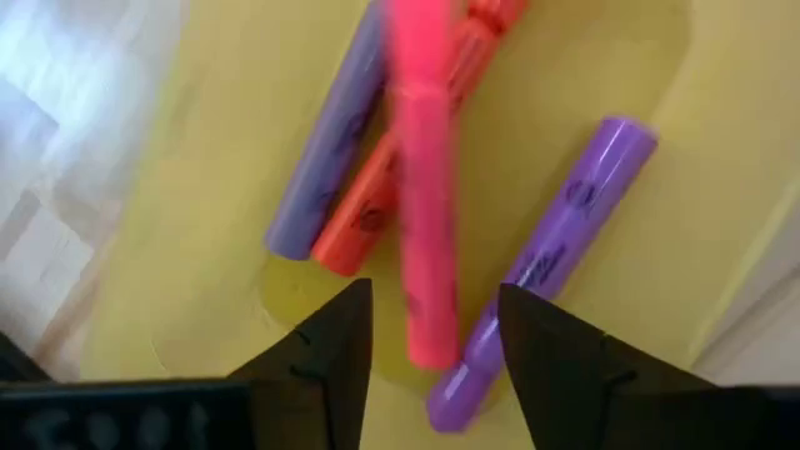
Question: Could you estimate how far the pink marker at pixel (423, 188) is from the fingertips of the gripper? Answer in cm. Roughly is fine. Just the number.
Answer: 3

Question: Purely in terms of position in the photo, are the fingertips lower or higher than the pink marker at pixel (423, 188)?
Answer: lower

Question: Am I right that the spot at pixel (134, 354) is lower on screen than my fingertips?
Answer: yes

